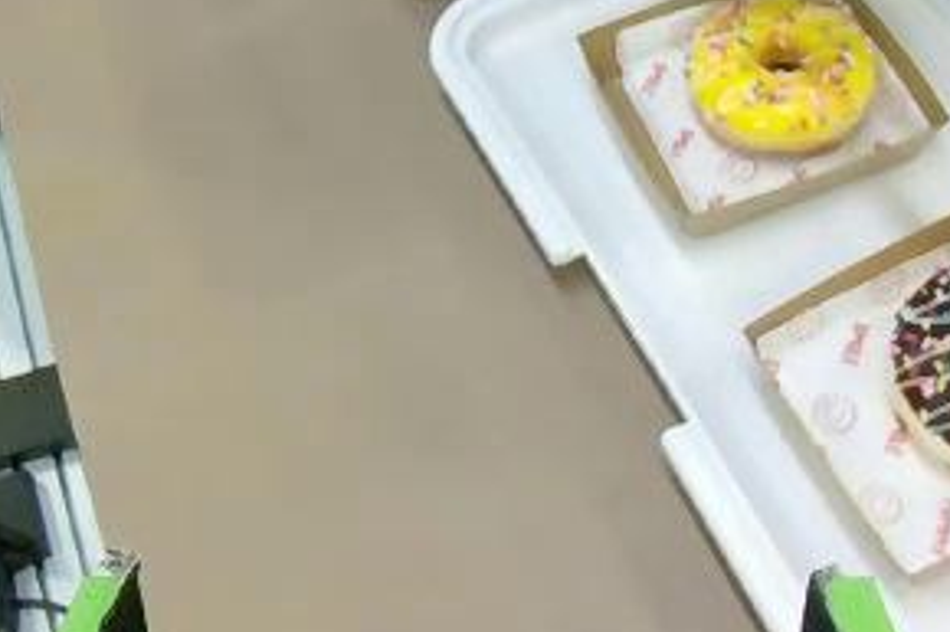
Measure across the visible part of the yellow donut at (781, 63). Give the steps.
Actual span ≈ 9.2 cm
Opposite edges: (689, 73), (876, 73)
Span in the image = 876 − 689 = 187 px
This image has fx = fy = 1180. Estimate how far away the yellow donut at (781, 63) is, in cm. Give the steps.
Distance = focal length × actual span ÷ span in the image = 1180 × 9.2 ÷ 187 = 58.1 cm
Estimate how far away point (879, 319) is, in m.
0.483
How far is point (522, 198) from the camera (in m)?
0.545
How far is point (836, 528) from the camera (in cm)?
44.7
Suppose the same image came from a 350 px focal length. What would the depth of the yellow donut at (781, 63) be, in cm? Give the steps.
Distance = focal length × actual span ÷ span in the image = 350 × 9.2 ÷ 187 = 17.2 cm
